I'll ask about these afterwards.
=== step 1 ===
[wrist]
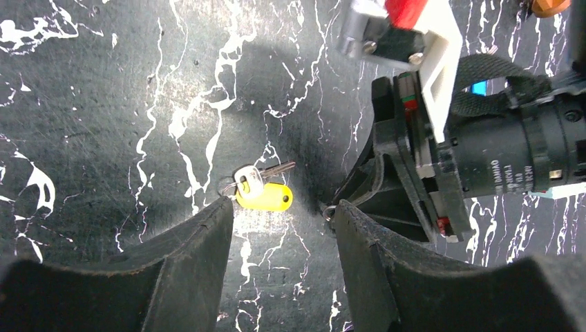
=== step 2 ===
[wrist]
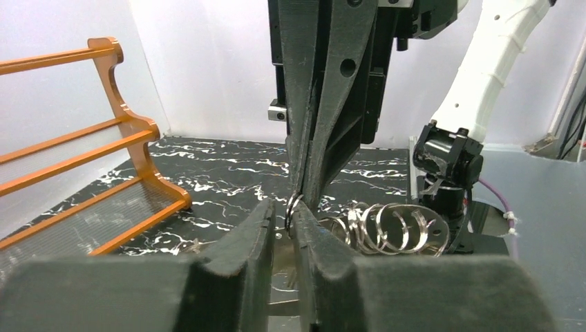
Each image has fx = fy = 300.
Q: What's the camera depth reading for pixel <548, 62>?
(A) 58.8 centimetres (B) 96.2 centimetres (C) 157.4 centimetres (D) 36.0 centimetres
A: A
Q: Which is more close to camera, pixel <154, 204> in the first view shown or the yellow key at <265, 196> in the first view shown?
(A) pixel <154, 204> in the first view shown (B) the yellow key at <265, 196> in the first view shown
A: A
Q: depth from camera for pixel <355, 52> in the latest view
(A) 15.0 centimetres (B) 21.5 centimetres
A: A
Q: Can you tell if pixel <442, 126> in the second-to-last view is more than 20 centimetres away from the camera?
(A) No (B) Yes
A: A
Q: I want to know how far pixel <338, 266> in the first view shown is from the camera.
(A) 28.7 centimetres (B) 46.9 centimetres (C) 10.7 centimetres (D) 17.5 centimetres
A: A
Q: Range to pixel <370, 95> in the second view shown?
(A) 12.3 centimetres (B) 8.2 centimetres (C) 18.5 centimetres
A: C
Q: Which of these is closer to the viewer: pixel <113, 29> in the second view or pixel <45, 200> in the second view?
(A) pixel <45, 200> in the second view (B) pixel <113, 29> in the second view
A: A
